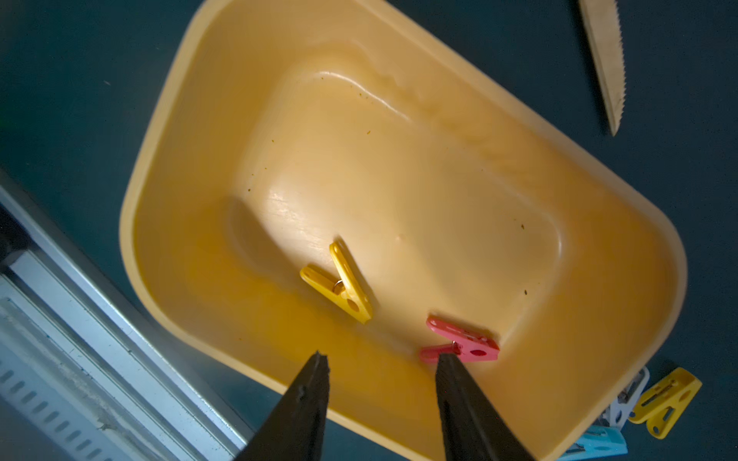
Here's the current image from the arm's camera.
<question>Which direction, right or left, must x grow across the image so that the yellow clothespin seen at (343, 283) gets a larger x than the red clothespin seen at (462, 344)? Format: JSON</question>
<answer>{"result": "left"}</answer>
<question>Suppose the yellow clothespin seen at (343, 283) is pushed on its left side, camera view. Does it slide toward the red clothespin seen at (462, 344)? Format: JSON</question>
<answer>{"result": "yes"}</answer>
